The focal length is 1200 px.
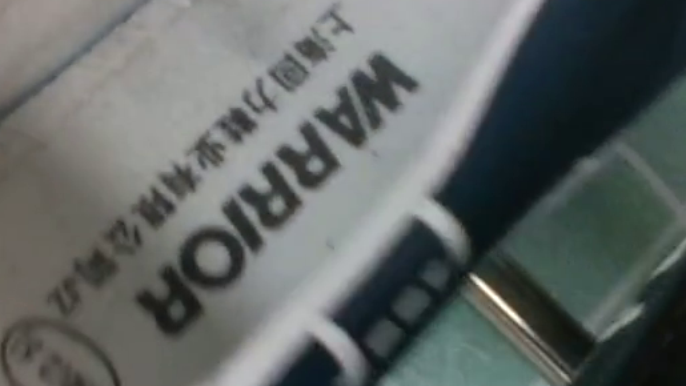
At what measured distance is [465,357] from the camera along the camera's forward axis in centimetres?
25.3

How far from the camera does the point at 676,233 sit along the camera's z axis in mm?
272

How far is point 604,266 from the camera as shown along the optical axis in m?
0.266

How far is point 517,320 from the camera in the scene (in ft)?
0.839

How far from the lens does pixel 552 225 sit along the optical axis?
0.265 metres
